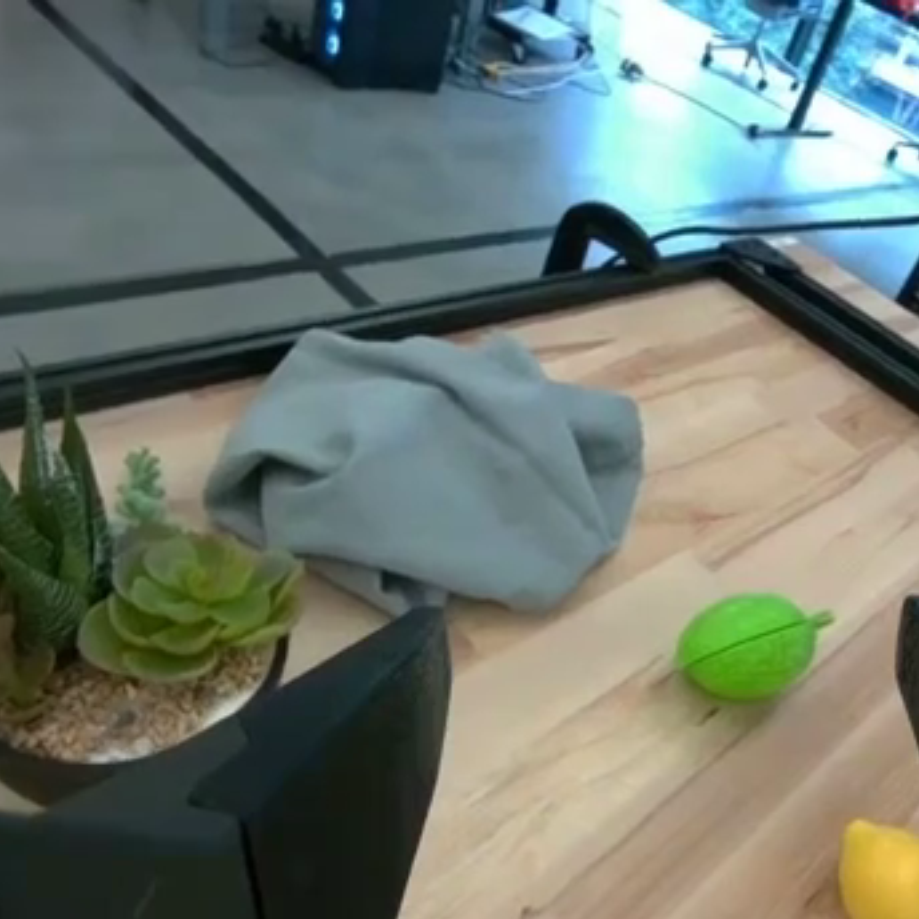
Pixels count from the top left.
From this photo, how wide is the grey cloth at (431, 468)? Tell me briefly. -> Around 20.0 cm across.
What gripper opening do I need for the green fruit at (746, 645)? Tell me briefly. -> Best guess: 5.8 cm.
Q: distance between the potted plant at (4, 586) and the yellow fruit at (893, 877)? Answer in a sentence. -> The distance is about 32.1 cm.
